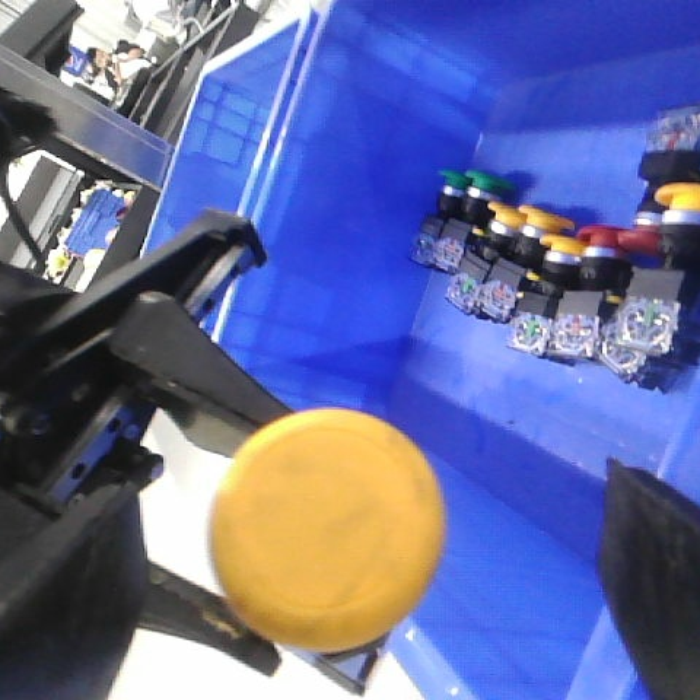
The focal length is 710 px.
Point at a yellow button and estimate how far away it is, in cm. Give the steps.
Position in the image: (327, 535)
Edges: (298, 647), (357, 412)
Apparent size = √((357 − 298)² + (647 − 412)²) = 242 px
Physical size ≈ 3.6 cm
Depth = focal length × physical size / apparent size = 710 × 3.6 / 242 = 10.6 cm
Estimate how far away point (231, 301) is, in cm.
51.6
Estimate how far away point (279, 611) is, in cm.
10.6
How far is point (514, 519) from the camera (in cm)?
38.4
